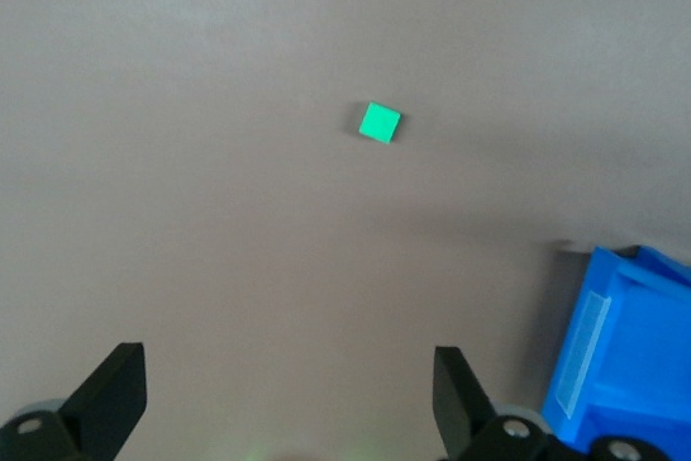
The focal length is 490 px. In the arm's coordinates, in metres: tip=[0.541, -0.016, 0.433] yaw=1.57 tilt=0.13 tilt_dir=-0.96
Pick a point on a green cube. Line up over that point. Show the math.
Green cube: at (381, 122)
Going straight down, the gripper lands at: (352, 182)
Gap right in the picture ≈ 0.035 m
Gap up in the picture ≈ 0.073 m
Picture right, in the arm's axes = (cos(yaw), sin(yaw)) = (cos(1.57), sin(1.57)) = (0.001, 1.000)
Picture up, in the arm's axes = (-sin(yaw), cos(yaw)) = (-1.000, 0.001)
Move = gap right * picture right + gap up * picture up = 0.035 * (0.001, 1.000) + 0.073 * (-1.000, 0.001) = (-0.073, 0.035) m
New position = tip + move = (0.541, -0.016) + (-0.073, 0.035) = (0.468, 0.019) m
Length of the move = sqrt((-0.073)^2 + 0.035^2) = 0.081 m
Lined up already (within 0.02 m)? 0.081 >= 0.02, so no
